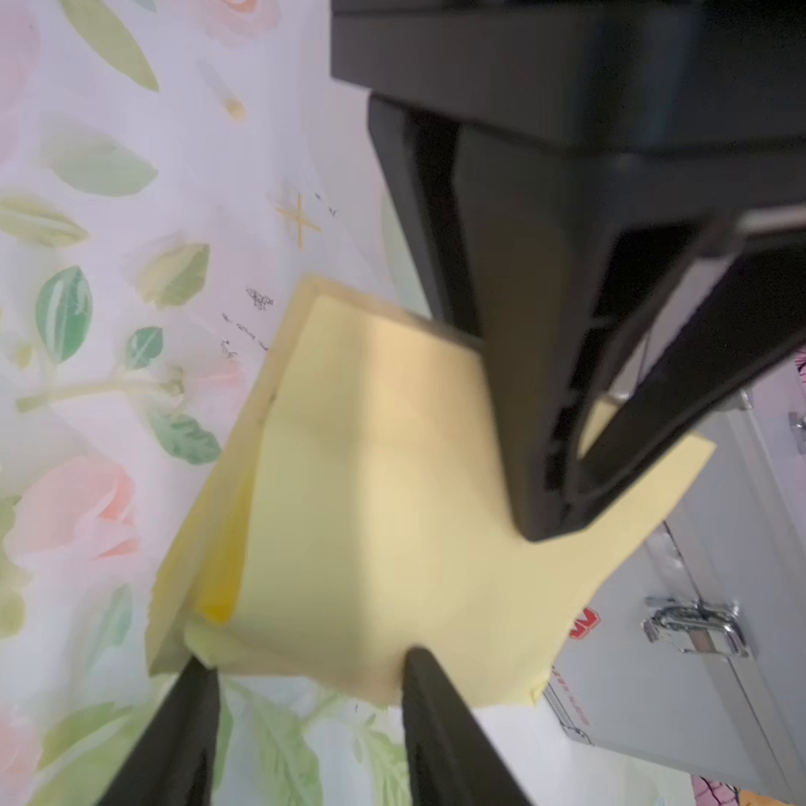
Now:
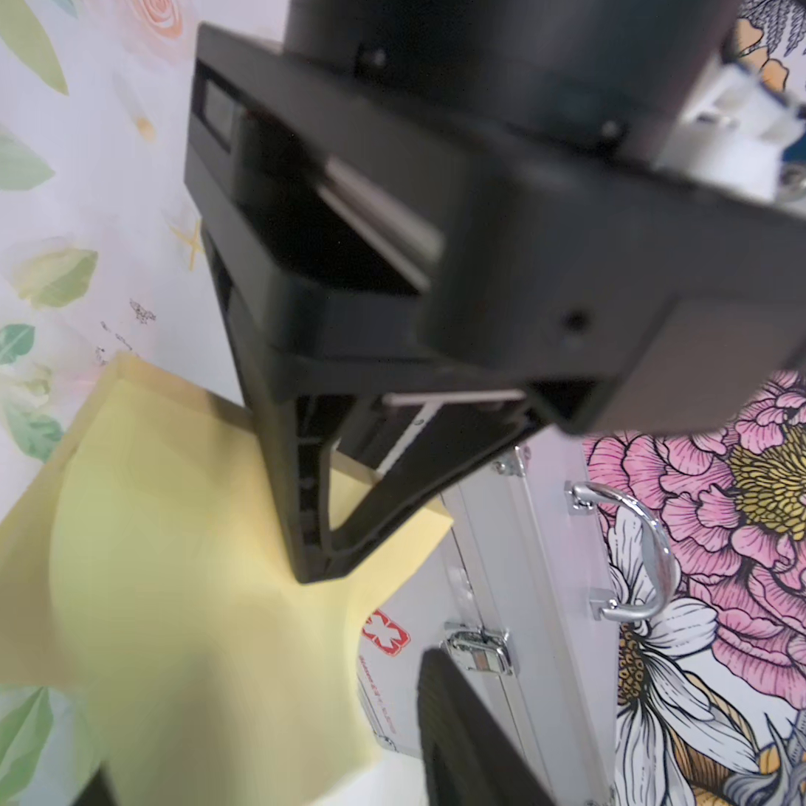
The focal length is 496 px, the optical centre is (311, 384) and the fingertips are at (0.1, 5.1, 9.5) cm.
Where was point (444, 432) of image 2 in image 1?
[731, 313]
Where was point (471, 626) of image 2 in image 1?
[683, 600]
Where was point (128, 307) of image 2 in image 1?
[245, 295]
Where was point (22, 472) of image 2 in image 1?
[170, 473]
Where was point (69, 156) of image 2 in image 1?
[169, 153]
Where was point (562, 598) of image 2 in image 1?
out of view
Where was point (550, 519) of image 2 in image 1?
[783, 460]
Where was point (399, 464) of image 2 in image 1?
[658, 372]
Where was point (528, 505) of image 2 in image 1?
[759, 444]
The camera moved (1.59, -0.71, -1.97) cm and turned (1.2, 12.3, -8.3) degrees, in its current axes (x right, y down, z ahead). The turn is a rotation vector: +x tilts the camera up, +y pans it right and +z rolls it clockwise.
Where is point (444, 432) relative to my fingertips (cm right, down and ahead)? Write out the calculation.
Match in image 1: (731, 313)
Lens distortion: small
Without the rotation = (731, 313) rotated by (-1.2, -12.3, 8.3) degrees = (578, 378)
Disparity in x = 578 - 444 = 134 px
Pixels from centre = 578 - 311 = 267 px
Depth = (focal length · move right - pixels from centre · move ahead) / disparity = (496 · 1.59 - 267 · (-1.97)) / 134 = (788.64 - (-525.99)) / 134 = 1314.63 / 134 = 9.8 cm
Right of the camera = (x - centre x) · depth / focal length = (444 - 311) · 9.8 / 496 = 2.6 cm
Down from the camera = (y - centre y) · depth / focal length = (432 - 384) · 9.8 / 496 = 0.9 cm
Offset = (right, down, depth) - fingertips = (2.6, 0.9, 9.8) - (0.1, 5.1, 9.5) = (2.5, -4.2, 0.3) cm
Between the fingers? no
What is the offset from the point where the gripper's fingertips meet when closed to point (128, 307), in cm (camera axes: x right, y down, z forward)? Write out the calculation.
Match in image 1: (245, 295)
Lens distortion: small
Without the rotation = (245, 295) rotated by (-1.2, -12.3, 8.3) degrees = (146, 285)
Disparity in y = 285 - 307 = -22 px
Pixels from centre = 285 - 384 = -99 px
Depth = (focal length · move down - pixels from centre · move ahead) / disparity = (496 · (-0.71) - (-99) · (-1.97)) / (-22) = (-352.16 - 195.03) / (-22) = -547.19 / (-22) = 24.9 cm
Right of the camera ≈ -9.2 cm
Down from the camera ≈ -3.6 cm
Offset = (right, down, depth) - fingertips = (-9.2, -3.6, 24.9) - (0.1, 5.1, 9.5) = (-9.3, -8.7, 15.4) cm
Between the fingers? no
